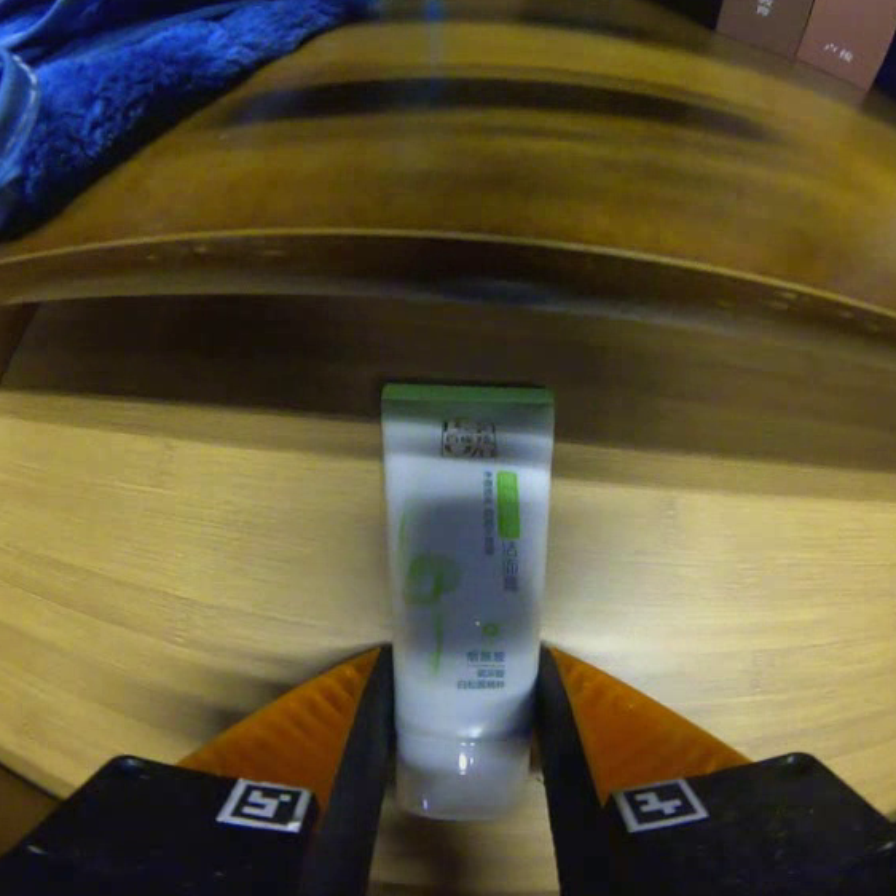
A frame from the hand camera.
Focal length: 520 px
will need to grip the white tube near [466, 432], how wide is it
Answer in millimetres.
approximately 37 millimeters

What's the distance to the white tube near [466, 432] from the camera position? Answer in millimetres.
approximately 136 millimeters

